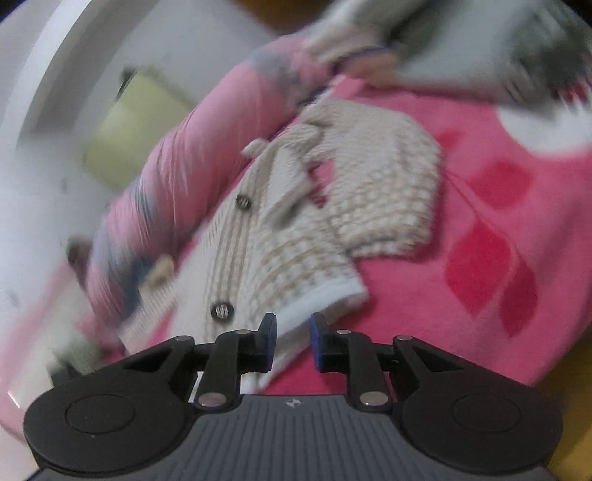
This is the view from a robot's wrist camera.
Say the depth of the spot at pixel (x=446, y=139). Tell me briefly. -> Depth: 0.251 m.
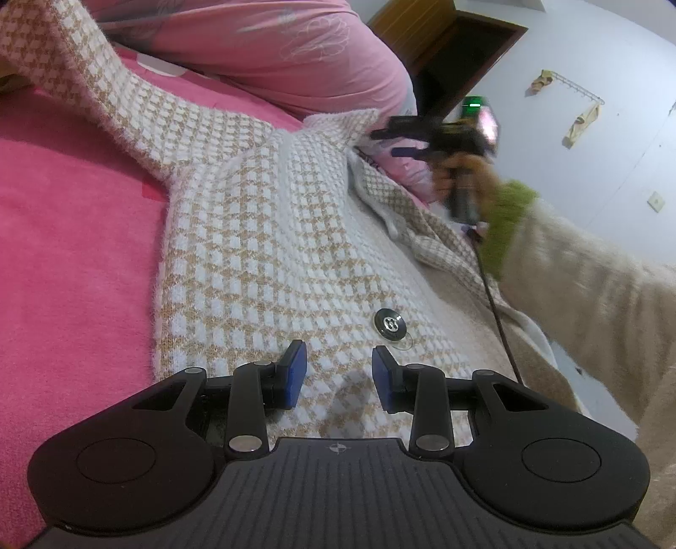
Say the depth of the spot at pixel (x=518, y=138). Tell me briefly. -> Depth: 1.531 m.
